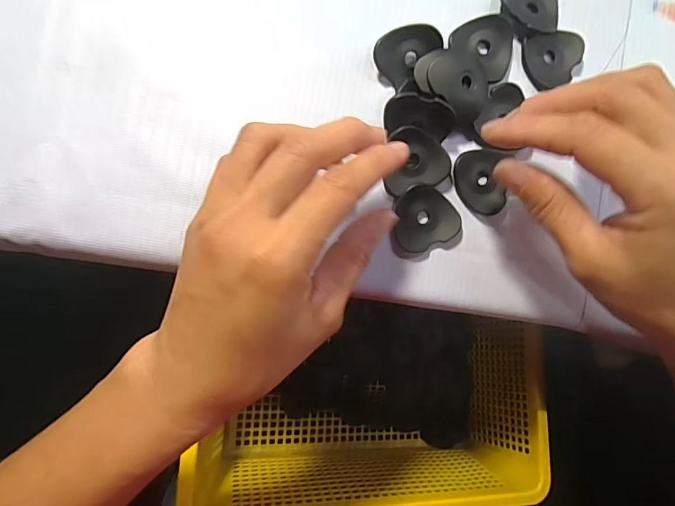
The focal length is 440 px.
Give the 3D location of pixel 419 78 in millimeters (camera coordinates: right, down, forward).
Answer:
(42, -88, 219)

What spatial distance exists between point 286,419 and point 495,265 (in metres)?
0.280

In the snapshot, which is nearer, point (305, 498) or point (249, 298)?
point (249, 298)

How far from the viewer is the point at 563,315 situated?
9.46 inches

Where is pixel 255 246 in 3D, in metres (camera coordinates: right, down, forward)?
(-0.028, -0.002, 0.154)

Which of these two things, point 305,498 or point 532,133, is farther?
point 305,498

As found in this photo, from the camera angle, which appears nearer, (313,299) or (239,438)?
(313,299)

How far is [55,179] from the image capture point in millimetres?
217

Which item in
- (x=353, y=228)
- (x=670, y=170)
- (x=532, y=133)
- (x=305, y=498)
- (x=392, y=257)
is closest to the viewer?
(x=670, y=170)

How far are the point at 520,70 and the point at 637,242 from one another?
12.8 cm

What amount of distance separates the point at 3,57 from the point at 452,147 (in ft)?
0.724

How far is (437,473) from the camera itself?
0.392 m

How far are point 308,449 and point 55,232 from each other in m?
0.306

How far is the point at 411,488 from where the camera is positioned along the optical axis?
0.362 metres

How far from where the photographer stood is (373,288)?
0.230m

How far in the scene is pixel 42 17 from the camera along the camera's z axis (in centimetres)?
22.1

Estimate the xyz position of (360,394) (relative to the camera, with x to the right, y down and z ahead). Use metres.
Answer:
(0.024, 0.144, 0.447)

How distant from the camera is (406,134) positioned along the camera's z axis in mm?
223

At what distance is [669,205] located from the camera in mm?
145

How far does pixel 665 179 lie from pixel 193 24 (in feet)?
0.754

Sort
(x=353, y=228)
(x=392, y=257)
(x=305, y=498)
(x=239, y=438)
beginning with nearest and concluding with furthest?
(x=353, y=228) → (x=392, y=257) → (x=305, y=498) → (x=239, y=438)

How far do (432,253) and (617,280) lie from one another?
0.089 m

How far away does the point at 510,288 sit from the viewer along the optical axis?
23.6cm
